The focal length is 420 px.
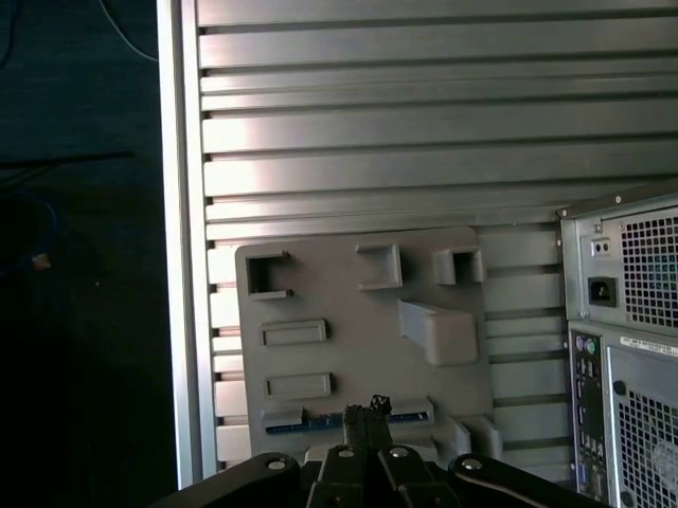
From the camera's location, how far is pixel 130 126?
1220 millimetres

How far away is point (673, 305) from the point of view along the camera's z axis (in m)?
0.28

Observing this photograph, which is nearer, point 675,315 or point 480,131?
point 675,315

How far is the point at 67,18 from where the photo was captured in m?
1.24

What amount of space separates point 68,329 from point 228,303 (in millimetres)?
1067

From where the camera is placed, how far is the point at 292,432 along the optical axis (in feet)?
1.19

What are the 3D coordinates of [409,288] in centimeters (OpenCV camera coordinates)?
(6.4, 2.6, 37.4)

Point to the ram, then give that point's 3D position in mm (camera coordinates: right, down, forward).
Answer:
[308, 422], at (-24, 138, 353)

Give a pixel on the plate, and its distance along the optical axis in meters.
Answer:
[339,307], 0.372 meters

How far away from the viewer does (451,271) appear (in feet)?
1.10

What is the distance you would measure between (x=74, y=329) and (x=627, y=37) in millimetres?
1363

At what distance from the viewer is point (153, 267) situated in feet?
3.92

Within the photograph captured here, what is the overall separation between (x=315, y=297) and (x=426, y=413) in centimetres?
13.5

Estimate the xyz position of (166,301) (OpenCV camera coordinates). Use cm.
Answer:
(-48.5, 11.8, 119.1)

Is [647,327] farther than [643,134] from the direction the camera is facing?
No

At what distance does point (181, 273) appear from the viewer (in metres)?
0.38

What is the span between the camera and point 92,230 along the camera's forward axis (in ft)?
3.94

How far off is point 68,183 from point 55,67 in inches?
14.01

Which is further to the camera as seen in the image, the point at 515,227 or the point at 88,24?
the point at 88,24
